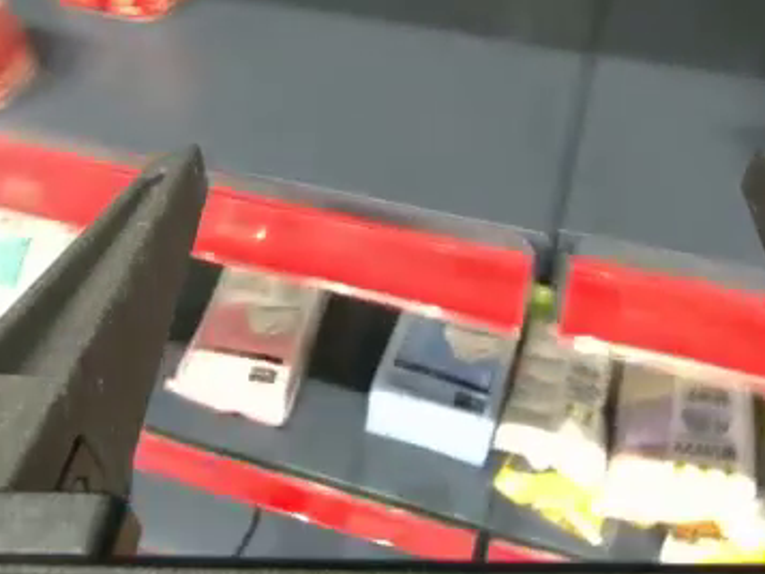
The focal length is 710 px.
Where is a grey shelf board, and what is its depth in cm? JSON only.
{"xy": [403, 116], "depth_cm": 35.9}
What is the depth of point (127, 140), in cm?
35.2
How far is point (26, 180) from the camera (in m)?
0.37
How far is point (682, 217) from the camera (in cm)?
30.6
